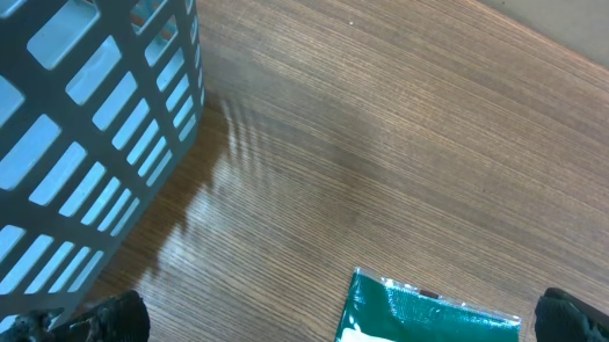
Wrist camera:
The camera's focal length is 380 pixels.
In the tool frame, the grey plastic lattice basket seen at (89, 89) is offset from the fingertips by 10 cm left, 4 cm up and 8 cm forward.
